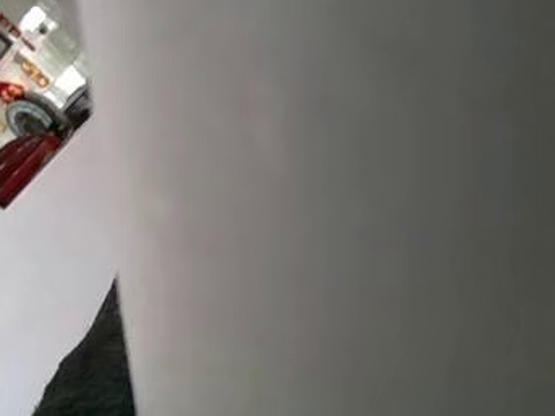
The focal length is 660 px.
estimated depth of the spot at pixel (227, 128): 1.8 in
estimated depth of the spot at pixel (403, 2): 1.6 in
estimated depth of the spot at pixel (403, 169): 1.7 in
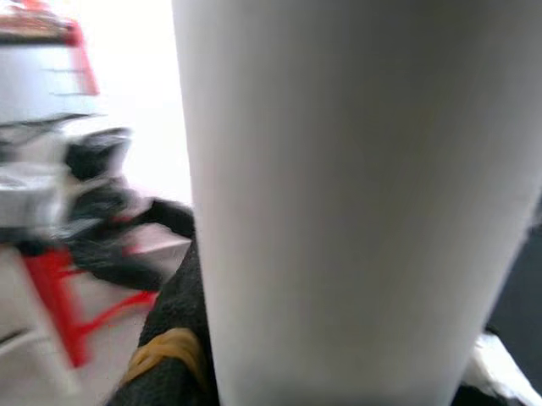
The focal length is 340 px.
estimated depth of the spot at pixel (255, 192): 1.9 in
estimated depth of the spot at pixel (202, 90): 1.9 in
estimated depth of the spot at pixel (387, 194): 1.7 in
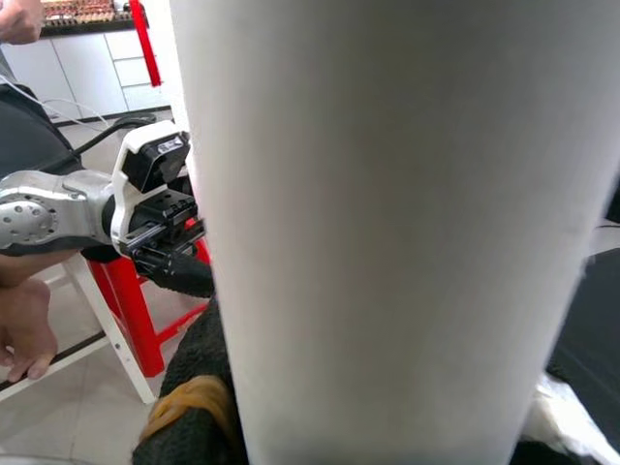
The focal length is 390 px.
estimated depth of the spot at pixel (8, 199): 11.4 in
estimated depth of the spot at pixel (275, 354): 2.1 in
estimated depth of the spot at pixel (550, 387): 2.5 in
